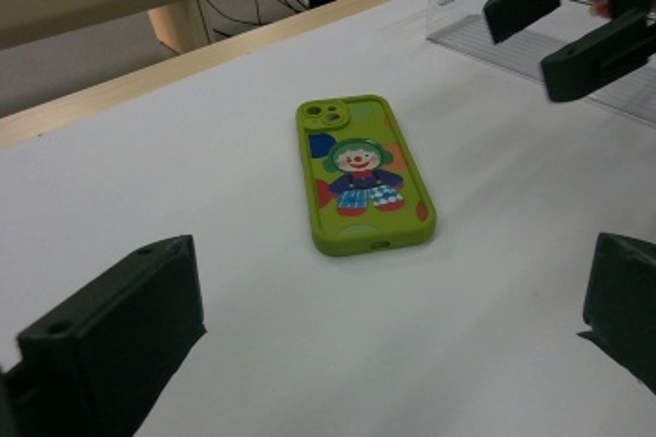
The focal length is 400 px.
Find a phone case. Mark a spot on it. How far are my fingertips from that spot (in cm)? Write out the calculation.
Where the fingertips would meet: pixel (394, 244), depth ~ 11.4 cm
Phone case: pixel (372, 213), depth ~ 24.3 cm
Forward = object depth - fingertip depth = 24.3 - 11.4 = 12.9 cm
Right of the fingertips ~ -0.2 cm
Down from the fingertips ~ -1.0 cm
Distance = sqrt(forward**2 + right**2 + down**2) = sqrt(12.9**2 + (-0.2)**2 + (-1.0)**2) = 12.9 cm
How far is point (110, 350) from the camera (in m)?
0.06
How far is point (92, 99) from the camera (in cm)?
38.1
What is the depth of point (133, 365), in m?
0.07
